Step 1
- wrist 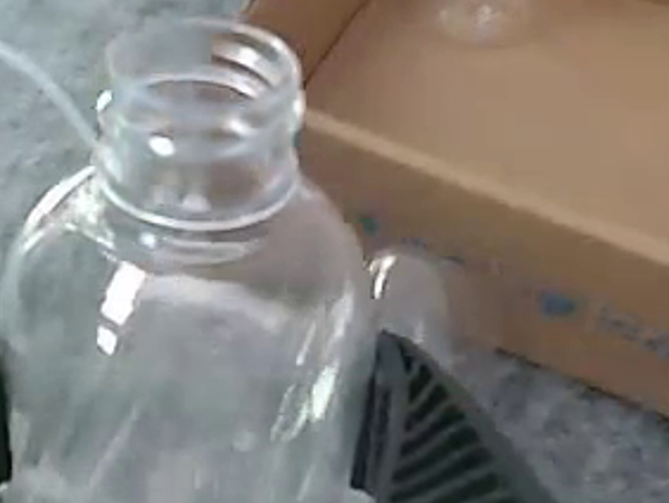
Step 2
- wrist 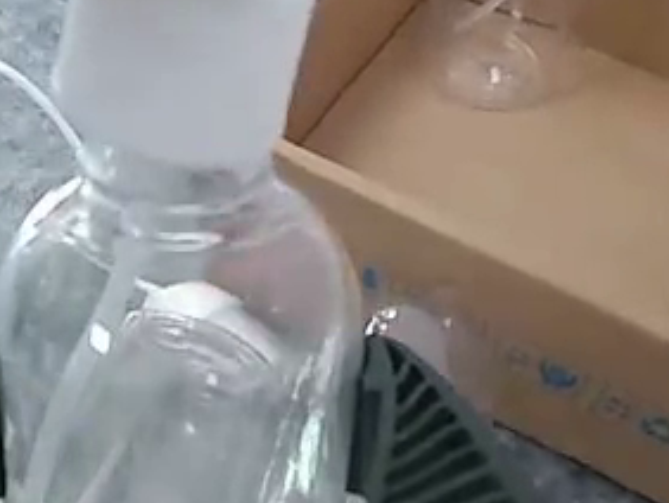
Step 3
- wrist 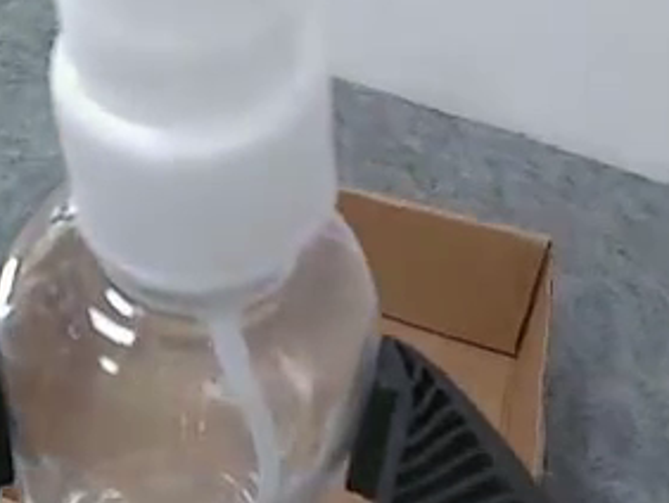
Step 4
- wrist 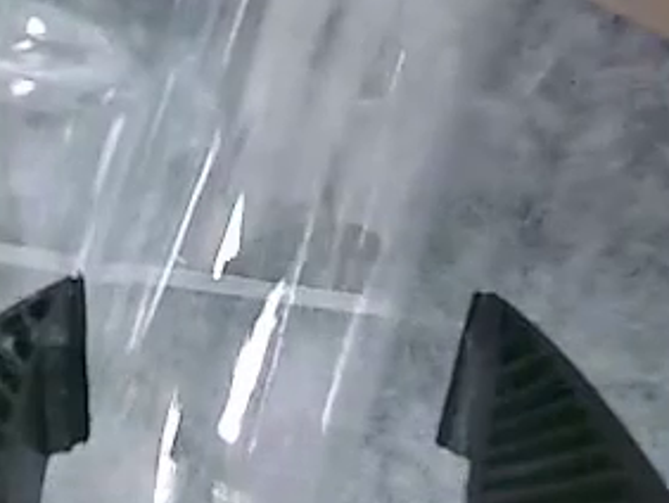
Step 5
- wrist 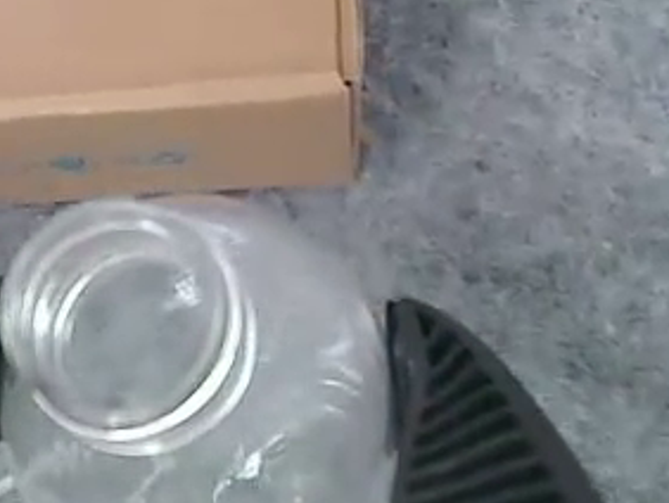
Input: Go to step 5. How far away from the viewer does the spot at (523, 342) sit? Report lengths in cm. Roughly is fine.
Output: The spot at (523, 342) sits 31 cm from the camera.
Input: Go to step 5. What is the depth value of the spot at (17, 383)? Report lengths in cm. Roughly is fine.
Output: The scene depth at the spot at (17, 383) is 12 cm.
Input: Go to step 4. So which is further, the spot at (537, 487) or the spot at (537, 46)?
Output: From the camera's viewpoint, the farther of the spot at (537, 487) and the spot at (537, 46) is the spot at (537, 46).
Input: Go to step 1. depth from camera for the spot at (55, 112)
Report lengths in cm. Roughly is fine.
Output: The scene depth at the spot at (55, 112) is 36 cm.
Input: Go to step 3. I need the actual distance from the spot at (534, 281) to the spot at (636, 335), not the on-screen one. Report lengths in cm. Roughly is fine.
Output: distance from the spot at (534, 281) to the spot at (636, 335) is roughly 6 cm
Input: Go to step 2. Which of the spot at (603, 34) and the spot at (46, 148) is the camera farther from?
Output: Of the spot at (603, 34) and the spot at (46, 148), the one farther from the camera is the spot at (603, 34).
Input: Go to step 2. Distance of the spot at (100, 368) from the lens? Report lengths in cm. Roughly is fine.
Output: The z-distance from the camera to the spot at (100, 368) is 11 cm.
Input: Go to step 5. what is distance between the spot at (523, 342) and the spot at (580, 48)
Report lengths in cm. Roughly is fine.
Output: The distance from the spot at (523, 342) to the spot at (580, 48) is 9 cm.
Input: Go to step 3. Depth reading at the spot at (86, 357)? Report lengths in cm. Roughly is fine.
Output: The distance from the camera to the spot at (86, 357) is 11 cm.
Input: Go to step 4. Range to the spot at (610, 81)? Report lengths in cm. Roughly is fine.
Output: The estimated depth of the spot at (610, 81) from the camera is 17 cm.
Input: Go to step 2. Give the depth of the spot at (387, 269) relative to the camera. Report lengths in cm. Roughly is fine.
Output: The spot at (387, 269) has a depth from the camera of 26 cm.
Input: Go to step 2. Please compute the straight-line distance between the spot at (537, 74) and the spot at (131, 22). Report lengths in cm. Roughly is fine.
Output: The distance separating the spot at (537, 74) and the spot at (131, 22) is roughly 27 cm.
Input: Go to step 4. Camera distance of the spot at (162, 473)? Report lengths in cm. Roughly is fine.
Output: The camera is separated from the spot at (162, 473) by 18 cm.
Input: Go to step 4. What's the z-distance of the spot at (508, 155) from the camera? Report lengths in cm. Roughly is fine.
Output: The range from the camera to the spot at (508, 155) is 17 cm.
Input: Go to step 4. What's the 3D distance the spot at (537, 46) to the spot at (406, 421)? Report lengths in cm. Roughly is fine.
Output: The distance separating the spot at (537, 46) and the spot at (406, 421) is roughly 6 cm.
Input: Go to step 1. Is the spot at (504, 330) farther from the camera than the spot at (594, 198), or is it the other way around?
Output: Depth comparison of the spot at (504, 330) and the spot at (594, 198): the farther is the spot at (594, 198).
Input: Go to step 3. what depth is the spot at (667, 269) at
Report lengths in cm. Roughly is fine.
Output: The estimated depth of the spot at (667, 269) from the camera is 52 cm.
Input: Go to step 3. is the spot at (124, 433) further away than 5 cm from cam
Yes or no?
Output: Yes.
